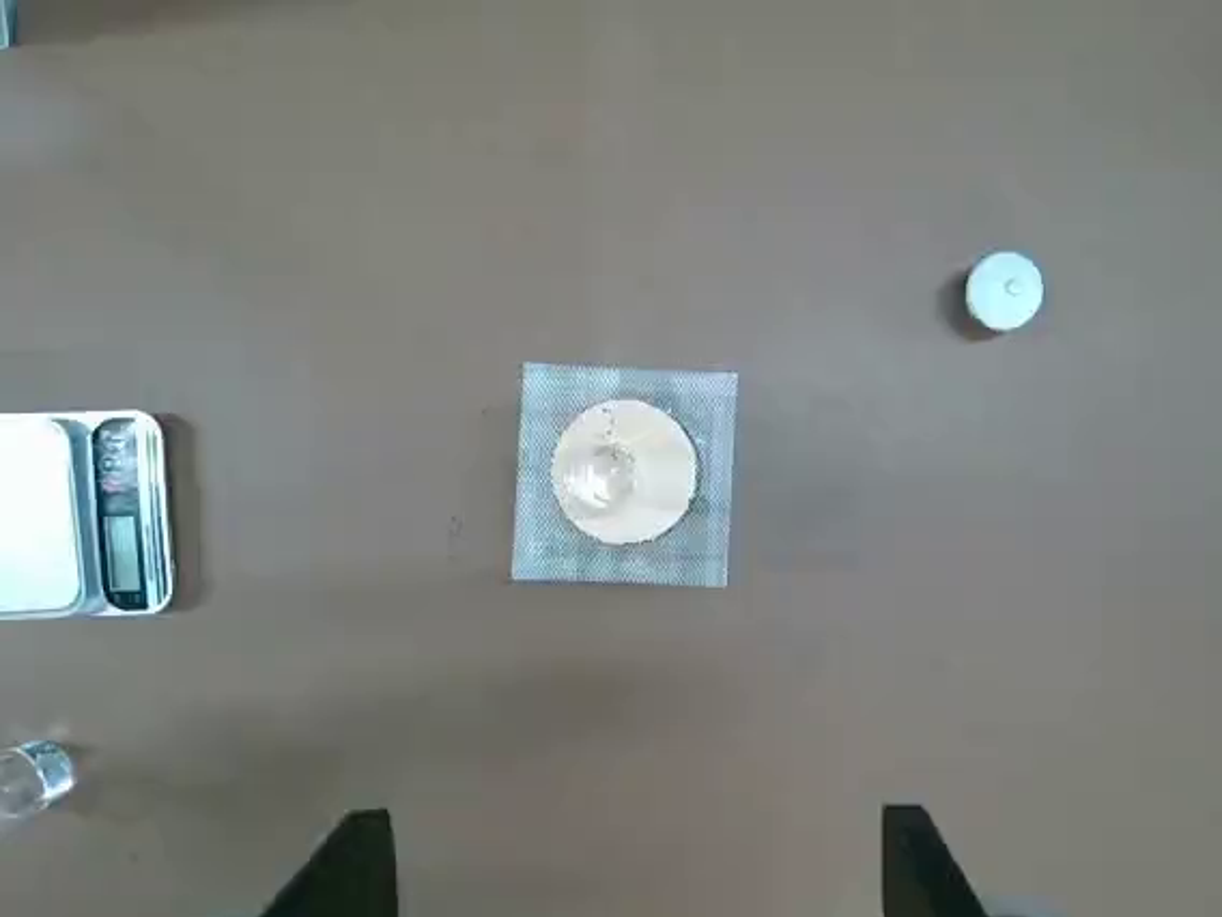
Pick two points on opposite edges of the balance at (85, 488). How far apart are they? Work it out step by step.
Physical size ≈ 14.5 cm
Endpoints: (83, 411), (90, 613)
Size in the image = √((90 - 83)² + (613 - 411)²) = 202 px
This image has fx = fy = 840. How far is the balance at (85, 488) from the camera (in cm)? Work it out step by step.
Distance = focal length · physical size / size in the image = 840 · 14.5 / 202 = 60.3 cm
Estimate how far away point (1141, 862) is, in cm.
61.0
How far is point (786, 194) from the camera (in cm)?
58.9
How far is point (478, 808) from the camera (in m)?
0.62
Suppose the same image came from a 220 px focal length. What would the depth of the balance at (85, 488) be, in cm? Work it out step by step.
Distance = focal length · physical size / size in the image = 220 · 14.5 / 202 = 15.8 cm
